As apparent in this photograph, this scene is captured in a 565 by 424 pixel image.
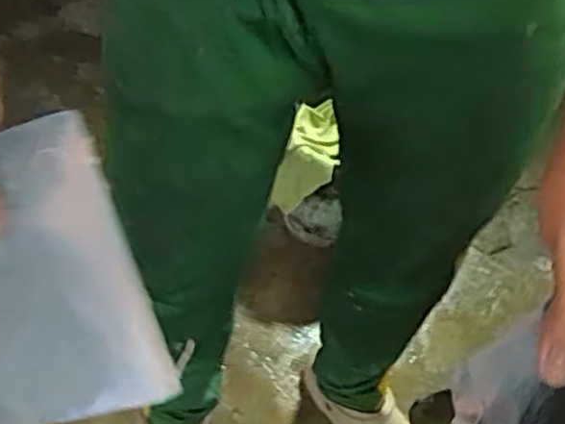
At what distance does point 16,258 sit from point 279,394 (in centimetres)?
91.1

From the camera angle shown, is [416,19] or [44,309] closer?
[44,309]

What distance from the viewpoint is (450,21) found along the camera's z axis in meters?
0.504

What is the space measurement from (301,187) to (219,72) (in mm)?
666

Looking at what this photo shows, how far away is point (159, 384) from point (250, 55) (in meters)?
0.300

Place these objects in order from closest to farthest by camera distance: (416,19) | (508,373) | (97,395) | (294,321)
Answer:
1. (97,395)
2. (508,373)
3. (416,19)
4. (294,321)

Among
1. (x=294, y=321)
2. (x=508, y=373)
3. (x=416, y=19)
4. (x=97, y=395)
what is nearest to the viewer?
(x=97, y=395)

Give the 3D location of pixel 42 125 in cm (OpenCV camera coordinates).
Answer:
(-11.2, -4.1, 30.9)

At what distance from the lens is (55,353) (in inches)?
11.19

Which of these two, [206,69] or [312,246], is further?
[312,246]

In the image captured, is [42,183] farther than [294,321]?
No

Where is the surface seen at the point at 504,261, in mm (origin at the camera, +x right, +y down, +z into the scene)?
(430, 99, 1364)

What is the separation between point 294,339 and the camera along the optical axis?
1.216m

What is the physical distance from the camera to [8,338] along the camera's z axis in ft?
0.897

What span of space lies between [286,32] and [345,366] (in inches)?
25.91

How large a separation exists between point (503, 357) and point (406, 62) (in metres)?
0.260

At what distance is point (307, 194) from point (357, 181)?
0.475 meters

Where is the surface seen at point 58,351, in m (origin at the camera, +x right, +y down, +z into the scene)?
(-0.100, 0.062, 0.285)

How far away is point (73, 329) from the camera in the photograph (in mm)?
294

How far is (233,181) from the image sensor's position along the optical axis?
623 millimetres

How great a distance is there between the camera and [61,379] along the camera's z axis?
280mm

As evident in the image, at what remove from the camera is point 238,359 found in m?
1.186

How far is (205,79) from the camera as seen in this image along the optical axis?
0.533 metres
